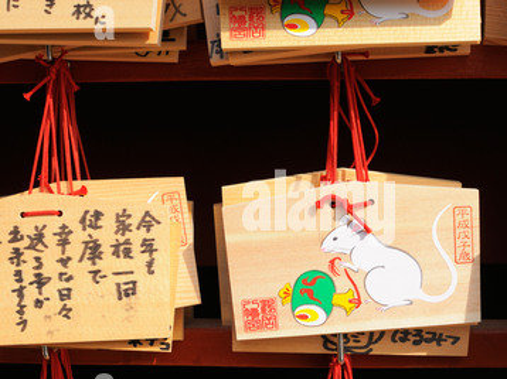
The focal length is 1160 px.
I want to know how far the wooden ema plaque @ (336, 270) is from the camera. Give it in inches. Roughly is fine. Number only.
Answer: 25
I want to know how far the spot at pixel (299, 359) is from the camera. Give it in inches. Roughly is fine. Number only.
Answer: 27
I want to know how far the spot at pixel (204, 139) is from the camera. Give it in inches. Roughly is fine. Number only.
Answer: 34
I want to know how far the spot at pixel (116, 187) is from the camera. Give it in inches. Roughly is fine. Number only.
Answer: 26
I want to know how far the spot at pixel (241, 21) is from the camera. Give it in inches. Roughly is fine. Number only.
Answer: 25
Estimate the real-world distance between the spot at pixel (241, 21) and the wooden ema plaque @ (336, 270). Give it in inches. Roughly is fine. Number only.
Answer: 6
